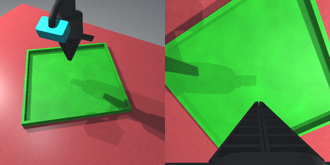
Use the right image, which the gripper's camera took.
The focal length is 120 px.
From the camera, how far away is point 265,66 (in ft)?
0.75

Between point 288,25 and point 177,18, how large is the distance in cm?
19.9

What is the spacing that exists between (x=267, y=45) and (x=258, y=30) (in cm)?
3.2

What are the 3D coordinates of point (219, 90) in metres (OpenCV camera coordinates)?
(-0.059, 0.016, 0.249)

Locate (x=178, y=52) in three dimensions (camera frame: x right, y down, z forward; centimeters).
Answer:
(-13.2, -5.8, 22.8)

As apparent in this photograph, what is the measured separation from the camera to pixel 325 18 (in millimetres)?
200

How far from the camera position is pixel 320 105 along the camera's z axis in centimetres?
24.9

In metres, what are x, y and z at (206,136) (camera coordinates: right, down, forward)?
(-0.103, 0.133, 0.292)

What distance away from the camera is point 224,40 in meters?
0.22

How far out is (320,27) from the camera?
0.19 meters

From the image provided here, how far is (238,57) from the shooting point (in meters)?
0.23

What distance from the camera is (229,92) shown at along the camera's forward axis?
0.819 feet

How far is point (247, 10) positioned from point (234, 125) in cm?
24.1

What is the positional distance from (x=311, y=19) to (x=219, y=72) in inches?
7.75

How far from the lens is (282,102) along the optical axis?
0.825 ft

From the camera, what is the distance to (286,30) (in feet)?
0.68
